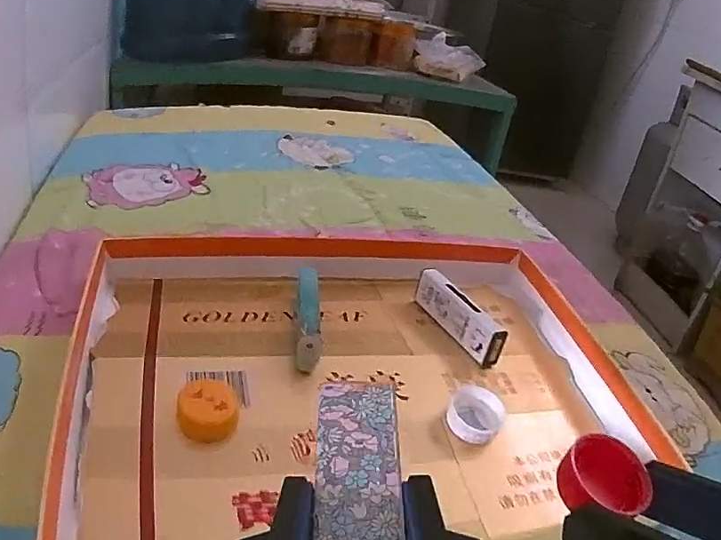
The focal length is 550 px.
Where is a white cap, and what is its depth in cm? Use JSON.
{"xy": [476, 413], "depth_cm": 28.6}
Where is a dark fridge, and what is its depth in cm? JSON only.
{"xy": [554, 16], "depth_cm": 172.9}
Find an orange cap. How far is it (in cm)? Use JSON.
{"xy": [207, 408], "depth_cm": 24.2}
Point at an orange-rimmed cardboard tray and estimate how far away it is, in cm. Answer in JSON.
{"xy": [74, 353], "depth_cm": 23.9}
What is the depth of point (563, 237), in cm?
184.1
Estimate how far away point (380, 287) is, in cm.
37.6
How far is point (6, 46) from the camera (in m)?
0.321
